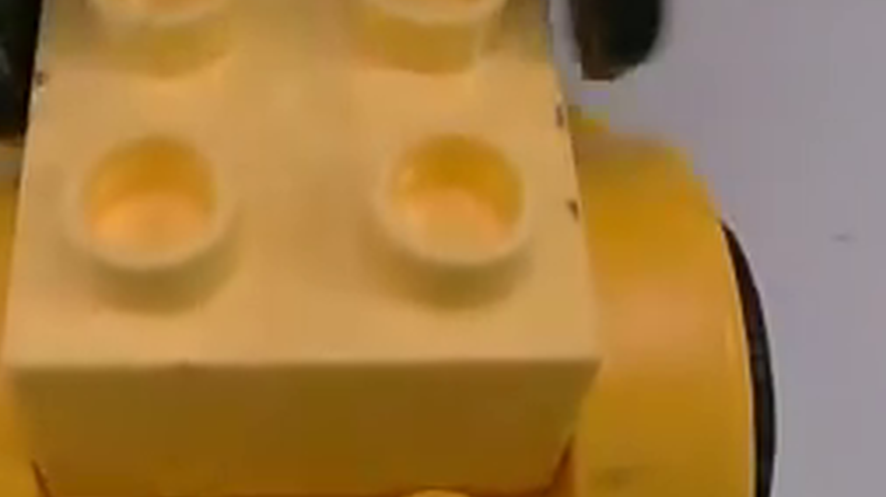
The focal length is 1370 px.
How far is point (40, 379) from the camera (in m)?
0.074
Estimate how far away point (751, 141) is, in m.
0.130
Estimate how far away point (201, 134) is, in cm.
8.2
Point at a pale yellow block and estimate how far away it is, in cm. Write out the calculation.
Position in the image: (225, 330)
Endpoints: (22, 192), (576, 192)
Apparent span = 576 - 22 = 554 px
True span ≈ 3.2 cm
Distance = focal length * true span / apparent span = 1370 * 3.2 / 554 = 7.9 cm
